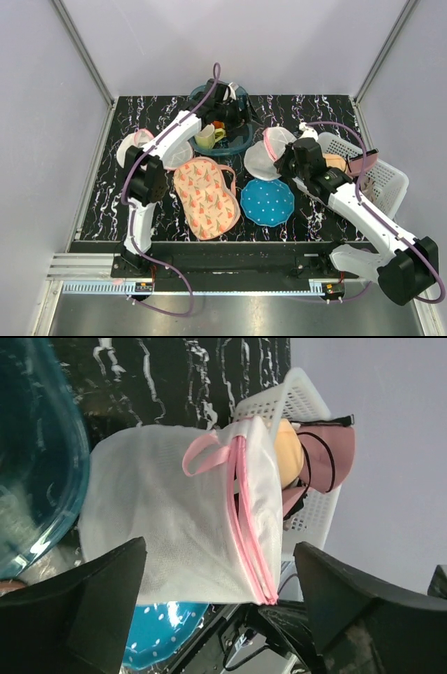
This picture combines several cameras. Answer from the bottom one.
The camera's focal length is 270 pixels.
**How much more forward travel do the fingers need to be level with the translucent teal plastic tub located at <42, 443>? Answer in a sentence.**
The translucent teal plastic tub located at <42, 443> lies ahead of the gripper tips, along the gripper axis, by 116 mm.

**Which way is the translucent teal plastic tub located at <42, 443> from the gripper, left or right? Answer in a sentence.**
Relative to the end effector, the translucent teal plastic tub located at <42, 443> falls on the left.

